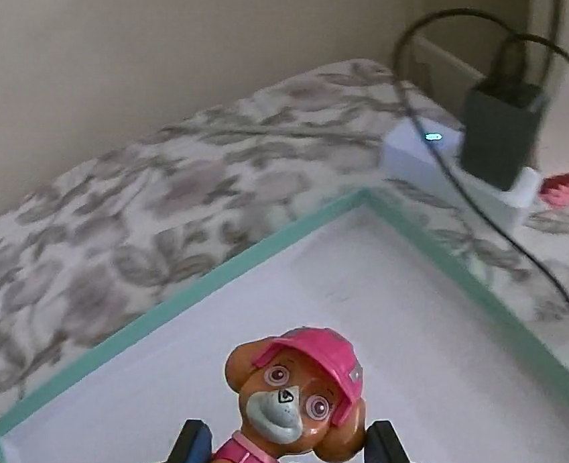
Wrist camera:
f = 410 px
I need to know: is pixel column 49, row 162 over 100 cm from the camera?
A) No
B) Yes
A) No
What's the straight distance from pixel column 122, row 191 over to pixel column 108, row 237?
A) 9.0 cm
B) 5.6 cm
B) 5.6 cm
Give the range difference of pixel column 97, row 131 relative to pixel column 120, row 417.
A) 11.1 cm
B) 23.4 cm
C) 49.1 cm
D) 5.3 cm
B) 23.4 cm
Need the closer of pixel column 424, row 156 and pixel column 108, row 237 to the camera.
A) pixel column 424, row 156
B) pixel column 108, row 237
A) pixel column 424, row 156
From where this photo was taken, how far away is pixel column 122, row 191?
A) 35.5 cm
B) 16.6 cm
A) 35.5 cm
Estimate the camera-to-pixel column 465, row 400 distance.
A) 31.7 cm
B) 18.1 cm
B) 18.1 cm
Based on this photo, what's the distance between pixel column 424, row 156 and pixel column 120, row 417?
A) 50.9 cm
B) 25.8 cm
B) 25.8 cm
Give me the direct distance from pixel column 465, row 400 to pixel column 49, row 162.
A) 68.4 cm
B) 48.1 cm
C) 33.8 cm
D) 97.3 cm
B) 48.1 cm
